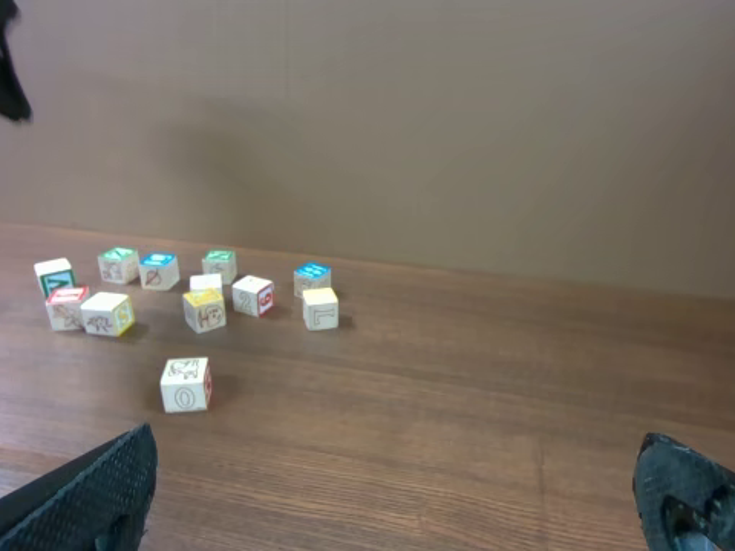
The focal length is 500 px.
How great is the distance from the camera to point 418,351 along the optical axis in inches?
18.12

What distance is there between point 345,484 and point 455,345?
0.19 meters

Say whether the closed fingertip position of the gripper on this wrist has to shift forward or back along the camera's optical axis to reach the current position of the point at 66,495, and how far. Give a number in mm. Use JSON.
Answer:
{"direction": "back", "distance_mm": 22}

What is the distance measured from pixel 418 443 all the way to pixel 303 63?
1.419ft

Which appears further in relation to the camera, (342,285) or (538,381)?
(342,285)

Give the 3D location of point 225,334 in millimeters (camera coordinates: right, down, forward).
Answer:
(-133, 56, 478)

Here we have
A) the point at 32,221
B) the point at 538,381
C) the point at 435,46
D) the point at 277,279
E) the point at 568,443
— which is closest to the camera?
the point at 568,443

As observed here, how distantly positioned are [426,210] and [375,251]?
87 millimetres

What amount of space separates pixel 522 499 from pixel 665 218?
0.41 m

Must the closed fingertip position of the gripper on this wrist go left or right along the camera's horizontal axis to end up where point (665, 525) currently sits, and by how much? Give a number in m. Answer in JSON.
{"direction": "right", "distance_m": 0.046}

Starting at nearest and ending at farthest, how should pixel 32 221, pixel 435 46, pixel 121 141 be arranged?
pixel 435 46
pixel 121 141
pixel 32 221

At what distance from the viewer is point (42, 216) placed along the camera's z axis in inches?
28.56

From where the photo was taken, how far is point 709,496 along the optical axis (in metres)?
0.07

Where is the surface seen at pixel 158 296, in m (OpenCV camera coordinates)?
(-0.223, 0.022, 0.545)

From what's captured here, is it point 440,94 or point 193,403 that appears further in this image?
point 440,94

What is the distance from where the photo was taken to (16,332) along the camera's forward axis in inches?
18.62

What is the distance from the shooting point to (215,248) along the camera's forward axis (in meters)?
0.67

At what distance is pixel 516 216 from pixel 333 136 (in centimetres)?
24.0

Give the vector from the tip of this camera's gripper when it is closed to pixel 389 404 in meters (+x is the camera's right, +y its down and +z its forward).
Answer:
(0.013, 0.067, 0.297)

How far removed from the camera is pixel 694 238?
55.7 cm

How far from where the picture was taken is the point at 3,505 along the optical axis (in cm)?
6.7

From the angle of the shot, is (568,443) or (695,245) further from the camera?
(695,245)

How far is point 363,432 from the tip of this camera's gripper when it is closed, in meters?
0.28

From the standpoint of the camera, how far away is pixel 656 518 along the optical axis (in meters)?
0.09

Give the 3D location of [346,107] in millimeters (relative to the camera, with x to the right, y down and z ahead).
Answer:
(-23, -194, 577)

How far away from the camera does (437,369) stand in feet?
1.43

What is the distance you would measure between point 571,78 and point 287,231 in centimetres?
38.5
